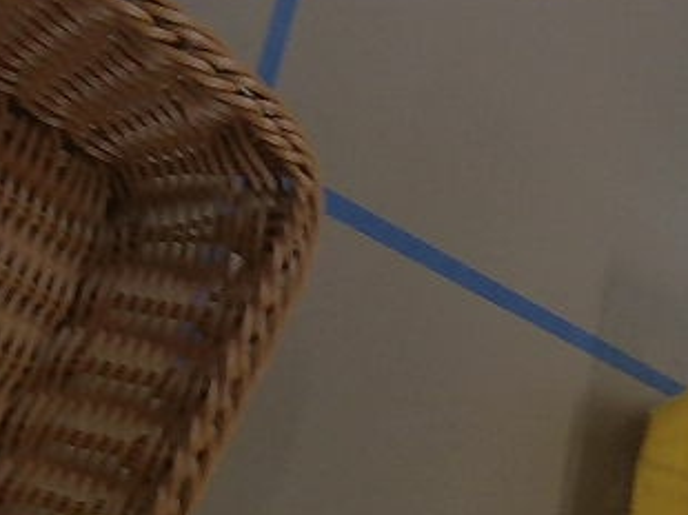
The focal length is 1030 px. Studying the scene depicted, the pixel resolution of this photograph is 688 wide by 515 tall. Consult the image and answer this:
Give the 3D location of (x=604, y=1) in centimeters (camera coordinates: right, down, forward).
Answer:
(14.0, -13.8, 57.7)

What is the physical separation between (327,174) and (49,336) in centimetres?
15.0

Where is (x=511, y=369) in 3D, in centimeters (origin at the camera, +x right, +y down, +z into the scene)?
(8.7, 5.9, 54.0)

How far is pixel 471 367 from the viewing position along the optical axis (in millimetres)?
517

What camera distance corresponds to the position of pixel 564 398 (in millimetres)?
577

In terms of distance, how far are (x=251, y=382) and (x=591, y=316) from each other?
0.326 metres

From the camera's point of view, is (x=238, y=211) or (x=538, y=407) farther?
(x=538, y=407)

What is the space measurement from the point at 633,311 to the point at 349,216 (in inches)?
9.87

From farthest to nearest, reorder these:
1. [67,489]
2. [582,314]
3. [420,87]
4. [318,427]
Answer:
1. [582,314]
2. [420,87]
3. [318,427]
4. [67,489]

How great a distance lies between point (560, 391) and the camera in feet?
1.879

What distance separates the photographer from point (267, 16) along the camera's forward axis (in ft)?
1.346

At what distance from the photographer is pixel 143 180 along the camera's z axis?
0.338m

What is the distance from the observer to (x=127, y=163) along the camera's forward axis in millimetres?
337

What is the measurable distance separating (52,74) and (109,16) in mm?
32

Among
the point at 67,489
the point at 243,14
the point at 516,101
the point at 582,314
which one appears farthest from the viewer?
the point at 582,314

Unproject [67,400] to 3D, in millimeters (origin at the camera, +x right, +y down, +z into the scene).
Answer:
(-88, 45, 320)

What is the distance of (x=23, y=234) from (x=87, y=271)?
0.98 inches

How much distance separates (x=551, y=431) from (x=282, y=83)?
265mm

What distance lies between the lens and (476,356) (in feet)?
1.703

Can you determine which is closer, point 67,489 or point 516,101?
point 67,489

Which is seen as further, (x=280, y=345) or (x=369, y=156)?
(x=369, y=156)

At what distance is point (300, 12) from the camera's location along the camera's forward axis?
42.2 centimetres

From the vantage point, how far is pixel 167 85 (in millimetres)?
308
